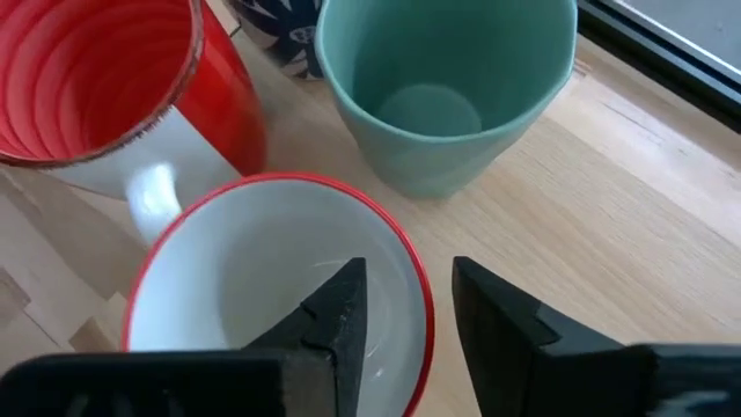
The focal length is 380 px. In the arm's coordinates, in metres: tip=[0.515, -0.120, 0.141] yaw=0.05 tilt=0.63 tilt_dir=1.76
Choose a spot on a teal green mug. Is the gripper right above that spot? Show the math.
Teal green mug: pixel (448, 70)
Where the gripper would land: (415, 293)
Error right in the image ≈ 0.020 m
Error up in the image ≈ 0.116 m
Image right, in the arm's axes = (cos(yaw), sin(yaw)) = (cos(0.05), sin(0.05)) = (0.999, 0.050)
Image up, in the arm's axes = (-sin(yaw), cos(yaw)) = (-0.050, 0.999)
Move = error right × image right + error up × image up = 0.020 × (0.999, 0.050) + 0.116 × (-0.050, 0.999) = (0.014, 0.117) m
Goal = tip + move = (0.515, -0.120) + (0.014, 0.117) = (0.529, -0.003) m
Distance to move = √(0.014² + 0.117²) = 0.118 m
Lined up (within 0.02 m)? 0.118 ≥ 0.02, so no
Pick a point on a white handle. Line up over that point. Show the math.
White handle: pixel (155, 209)
Where the gripper would land: (415, 293)
Error right in the image ≈ -0.088 m
Error up in the image ≈ 0.022 m
Image right, in the arm's axes = (cos(yaw), sin(yaw)) = (cos(0.05), sin(0.05)) = (0.999, 0.050)
Image up, in the arm's axes = (-sin(yaw), cos(yaw)) = (-0.050, 0.999)
Move = error right × image right + error up × image up = -0.088 × (0.999, 0.050) + 0.022 × (-0.050, 0.999) = (-0.089, 0.018) m
Goal = tip + move = (0.515, -0.120) + (-0.089, 0.018) = (0.426, -0.102) m
Distance to move = √((-0.089)² + 0.018²) = 0.091 m
Already lined up (within 0.02 m)? 0.091 ≥ 0.02, so no
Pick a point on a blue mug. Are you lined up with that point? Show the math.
Blue mug: pixel (276, 21)
Where the gripper would land: (415, 293)
Error right in the image ≈ -0.063 m
Error up in the image ≈ 0.121 m
Image right, in the arm's axes = (cos(yaw), sin(yaw)) = (cos(0.05), sin(0.05)) = (0.999, 0.050)
Image up, in the arm's axes = (-sin(yaw), cos(yaw)) = (-0.050, 0.999)
Move = error right × image right + error up × image up = -0.063 × (0.999, 0.050) + 0.121 × (-0.050, 0.999) = (-0.069, 0.118) m
Goal = tip + move = (0.515, -0.120) + (-0.069, 0.118) = (0.446, -0.002) m
Distance to move = √((-0.069)² + 0.118²) = 0.137 m
Lined up (within 0.02 m)? 0.137 ≥ 0.02, so no
